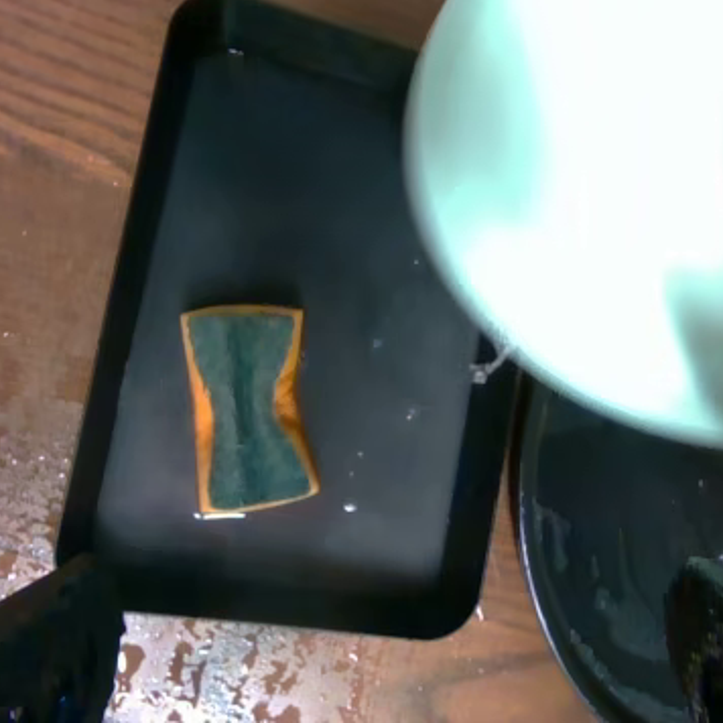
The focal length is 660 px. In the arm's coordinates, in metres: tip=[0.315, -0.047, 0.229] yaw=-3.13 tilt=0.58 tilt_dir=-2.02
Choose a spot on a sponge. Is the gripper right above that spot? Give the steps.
Sponge: at (256, 476)
Going straight down, the gripper lands at: (260, 459)
Gap right in the image: about -0.001 m
Gap up in the image: about -0.008 m
Image right, in the arm's axes = (cos(yaw), sin(yaw)) = (cos(-3.13), sin(-3.13)) = (-1.000, -0.012)
Image up, in the arm's axes = (-sin(yaw), cos(yaw)) = (0.012, -1.000)
Move = gap right * image right + gap up * image up = -0.001 * (-1.000, -0.012) + (-0.008) * (0.012, -1.000) = (0.001, 0.008) m
Goal = tip + move = (0.315, -0.047) + (0.001, 0.008) = (0.316, -0.039) m
Distance to move = sqrt(0.001^2 + 0.008^2) = 0.008 m
Lined up (within 0.02 m)? 0.008 < 0.02, so yes
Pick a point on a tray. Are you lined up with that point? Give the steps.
Tray: at (271, 222)
Going straight down, the gripper lands at: (260, 459)
Gap right in the image: about 0.005 m
Gap up in the image: about 0.115 m
Image right, in the arm's axes = (cos(yaw), sin(yaw)) = (cos(-3.13), sin(-3.13)) = (-1.000, -0.012)
Image up, in the arm's axes = (-sin(yaw), cos(yaw)) = (0.012, -1.000)
Move = gap right * image right + gap up * image up = 0.005 * (-1.000, -0.012) + 0.115 * (0.012, -1.000) = (-0.004, -0.115) m
Goal = tip + move = (0.315, -0.047) + (-0.004, -0.115) = (0.311, -0.162) m
Distance to move = sqrt((-0.004)^2 + (-0.115)^2) = 0.115 m
Lined up (within 0.02 m)? 0.115 >= 0.02, so no
